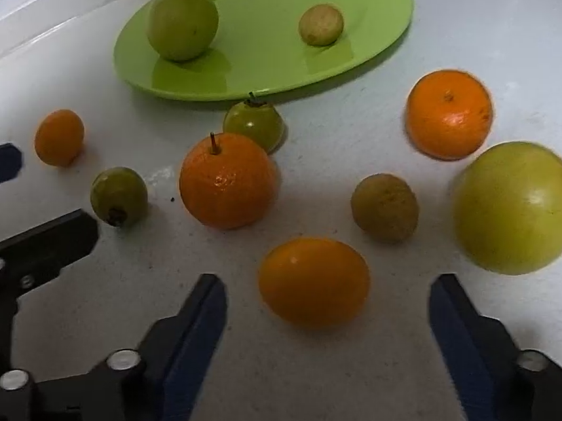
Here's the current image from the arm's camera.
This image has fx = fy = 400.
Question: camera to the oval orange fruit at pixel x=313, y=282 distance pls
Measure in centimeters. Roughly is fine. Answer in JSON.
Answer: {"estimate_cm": 12}

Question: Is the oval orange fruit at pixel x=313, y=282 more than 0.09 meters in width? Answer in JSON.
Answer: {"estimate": false}

